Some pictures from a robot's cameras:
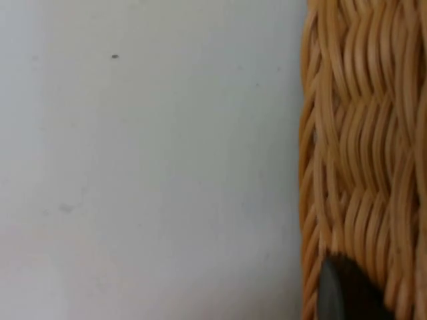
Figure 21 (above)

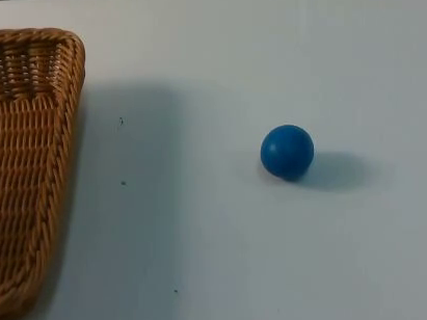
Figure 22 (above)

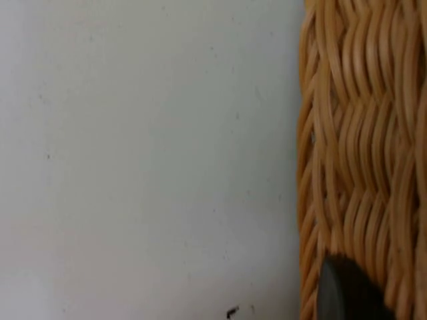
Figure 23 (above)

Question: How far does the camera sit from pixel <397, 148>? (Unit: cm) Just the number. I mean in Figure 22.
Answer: 52.0

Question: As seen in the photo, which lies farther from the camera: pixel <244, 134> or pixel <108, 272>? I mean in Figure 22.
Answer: pixel <244, 134>

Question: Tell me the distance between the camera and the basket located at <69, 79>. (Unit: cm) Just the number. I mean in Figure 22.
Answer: 51.2

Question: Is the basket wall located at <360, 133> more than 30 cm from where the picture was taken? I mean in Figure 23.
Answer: No

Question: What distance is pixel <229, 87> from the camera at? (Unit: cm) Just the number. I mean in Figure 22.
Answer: 58.8

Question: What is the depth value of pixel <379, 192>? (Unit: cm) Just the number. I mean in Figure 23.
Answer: 12.5

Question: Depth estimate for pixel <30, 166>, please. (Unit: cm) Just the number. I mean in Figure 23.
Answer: 14.6

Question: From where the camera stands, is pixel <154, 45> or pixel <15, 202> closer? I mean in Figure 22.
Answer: pixel <15, 202>

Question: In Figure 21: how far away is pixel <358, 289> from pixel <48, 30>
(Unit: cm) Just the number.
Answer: 12.5

